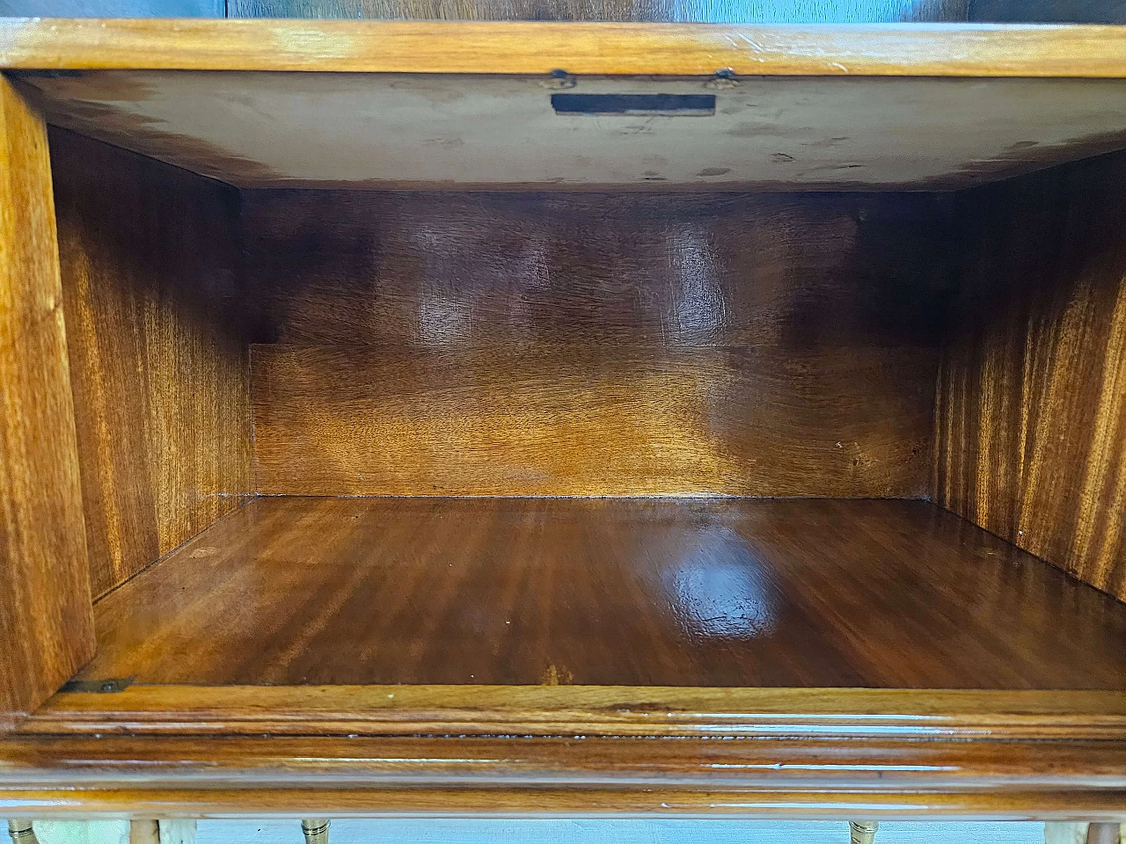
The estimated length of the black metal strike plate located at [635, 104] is 10 cm.
